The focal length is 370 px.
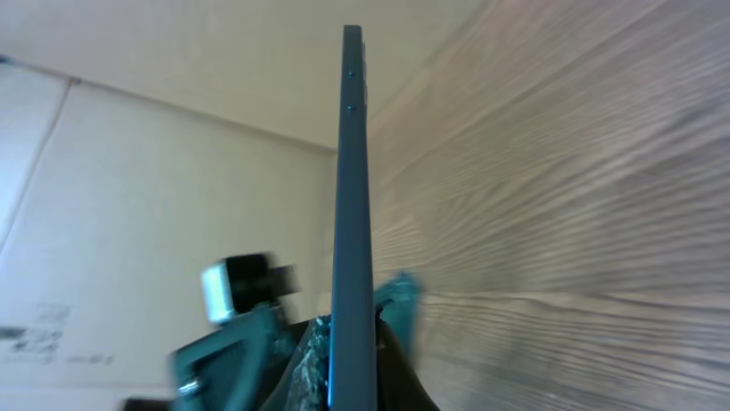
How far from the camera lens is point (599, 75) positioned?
0.32 metres

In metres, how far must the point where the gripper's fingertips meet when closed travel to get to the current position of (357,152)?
0.05

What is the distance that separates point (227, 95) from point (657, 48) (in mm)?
774

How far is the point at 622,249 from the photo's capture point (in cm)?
27.6

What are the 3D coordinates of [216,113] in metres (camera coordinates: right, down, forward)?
(-0.368, -0.227, 0.930)

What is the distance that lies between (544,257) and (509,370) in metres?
0.12

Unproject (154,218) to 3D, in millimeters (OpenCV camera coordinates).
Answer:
(-495, 36, 878)

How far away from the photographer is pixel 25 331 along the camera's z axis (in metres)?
0.73

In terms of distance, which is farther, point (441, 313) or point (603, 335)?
point (441, 313)

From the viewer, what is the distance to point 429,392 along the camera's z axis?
0.46m

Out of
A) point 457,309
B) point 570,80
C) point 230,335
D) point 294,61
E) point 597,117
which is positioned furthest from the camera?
point 294,61

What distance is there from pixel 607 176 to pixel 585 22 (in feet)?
0.50

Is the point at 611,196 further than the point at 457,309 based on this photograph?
No

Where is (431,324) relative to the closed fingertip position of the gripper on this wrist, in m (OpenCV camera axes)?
(0.091, 0.123, 0.387)

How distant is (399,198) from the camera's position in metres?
0.62

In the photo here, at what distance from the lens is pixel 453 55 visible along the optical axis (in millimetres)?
536

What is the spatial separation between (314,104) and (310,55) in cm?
17.2

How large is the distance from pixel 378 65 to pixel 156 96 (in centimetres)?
58.1

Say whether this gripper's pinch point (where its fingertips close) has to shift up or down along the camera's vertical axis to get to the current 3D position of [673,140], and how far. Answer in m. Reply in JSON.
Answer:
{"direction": "up", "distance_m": 0.079}

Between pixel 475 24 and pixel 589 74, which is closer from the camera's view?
pixel 589 74

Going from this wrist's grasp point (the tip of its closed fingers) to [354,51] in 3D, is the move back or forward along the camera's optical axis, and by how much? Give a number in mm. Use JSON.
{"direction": "forward", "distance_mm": 41}

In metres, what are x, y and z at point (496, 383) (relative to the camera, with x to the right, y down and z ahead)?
(0.134, 0.178, 0.366)

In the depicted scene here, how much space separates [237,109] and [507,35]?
657 mm

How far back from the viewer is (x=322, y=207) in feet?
3.45

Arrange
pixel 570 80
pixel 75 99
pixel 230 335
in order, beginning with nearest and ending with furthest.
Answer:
pixel 230 335 < pixel 570 80 < pixel 75 99

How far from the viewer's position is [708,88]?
242 millimetres

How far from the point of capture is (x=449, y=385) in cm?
43.0
